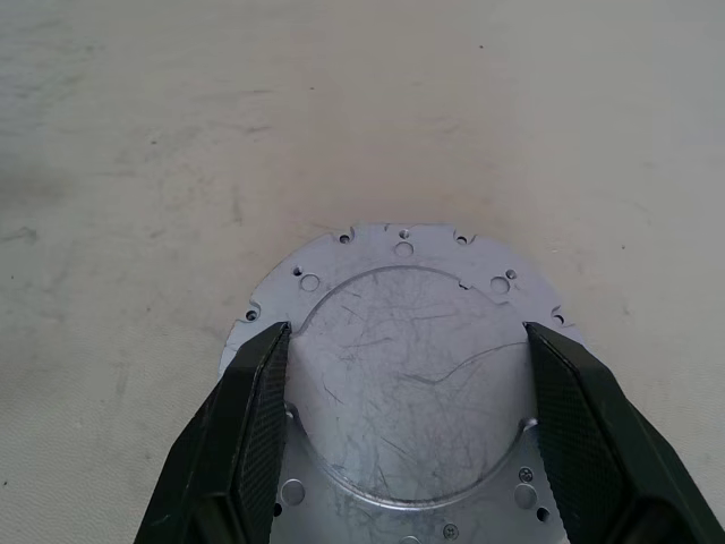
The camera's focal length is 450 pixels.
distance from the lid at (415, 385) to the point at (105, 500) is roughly 9 centimeters
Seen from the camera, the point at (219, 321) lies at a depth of 14 centimeters.
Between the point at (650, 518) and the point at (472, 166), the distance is 14 centimeters.
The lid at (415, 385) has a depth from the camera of 10 centimeters.
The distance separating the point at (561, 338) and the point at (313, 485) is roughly 6 centimeters.
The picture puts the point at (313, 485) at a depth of 9 centimeters.
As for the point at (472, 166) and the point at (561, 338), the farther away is the point at (472, 166).
